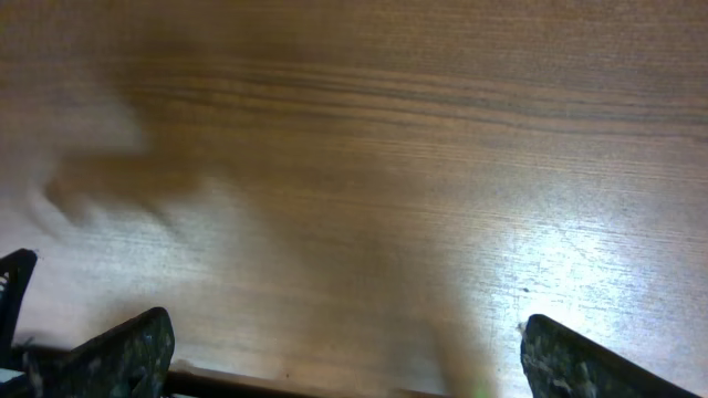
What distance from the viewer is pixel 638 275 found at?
0.279 m

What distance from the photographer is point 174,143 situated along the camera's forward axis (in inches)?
11.95

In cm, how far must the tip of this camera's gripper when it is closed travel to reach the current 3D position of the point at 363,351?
29.1

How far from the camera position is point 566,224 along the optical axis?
0.273 meters

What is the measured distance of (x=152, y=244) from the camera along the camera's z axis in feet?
1.157

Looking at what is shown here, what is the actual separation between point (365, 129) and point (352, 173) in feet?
0.119

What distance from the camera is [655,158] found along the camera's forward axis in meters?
0.244

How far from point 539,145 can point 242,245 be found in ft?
0.855

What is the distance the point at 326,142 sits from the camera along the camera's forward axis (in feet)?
0.918

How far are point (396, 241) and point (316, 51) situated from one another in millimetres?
162

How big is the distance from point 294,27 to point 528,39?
156 millimetres

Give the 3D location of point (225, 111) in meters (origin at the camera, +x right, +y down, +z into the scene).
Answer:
(-0.100, -0.069, 0.284)

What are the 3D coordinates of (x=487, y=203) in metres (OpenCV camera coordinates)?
(0.105, 0.005, 0.277)

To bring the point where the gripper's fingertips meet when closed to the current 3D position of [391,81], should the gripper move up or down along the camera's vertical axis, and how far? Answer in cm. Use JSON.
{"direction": "up", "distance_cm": 11.7}

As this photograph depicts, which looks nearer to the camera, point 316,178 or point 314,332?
point 316,178

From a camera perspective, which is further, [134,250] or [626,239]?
[134,250]

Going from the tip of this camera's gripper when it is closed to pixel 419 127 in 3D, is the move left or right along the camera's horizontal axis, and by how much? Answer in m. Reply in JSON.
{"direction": "right", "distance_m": 0.051}

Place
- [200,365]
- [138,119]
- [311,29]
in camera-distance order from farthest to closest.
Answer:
[200,365] → [138,119] → [311,29]

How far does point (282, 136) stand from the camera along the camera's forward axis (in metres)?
0.284

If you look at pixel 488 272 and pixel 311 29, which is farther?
pixel 488 272

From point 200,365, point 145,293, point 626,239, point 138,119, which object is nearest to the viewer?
point 626,239

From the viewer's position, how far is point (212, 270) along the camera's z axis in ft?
1.155

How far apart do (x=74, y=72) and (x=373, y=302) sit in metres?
0.322

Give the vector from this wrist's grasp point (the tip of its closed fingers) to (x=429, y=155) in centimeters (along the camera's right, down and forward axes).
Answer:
(5.9, -6.7, 17.5)

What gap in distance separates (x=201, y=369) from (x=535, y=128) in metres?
0.425

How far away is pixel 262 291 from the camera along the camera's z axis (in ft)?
1.153

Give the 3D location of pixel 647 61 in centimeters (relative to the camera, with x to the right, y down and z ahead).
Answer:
(18.6, -8.6, 22.3)
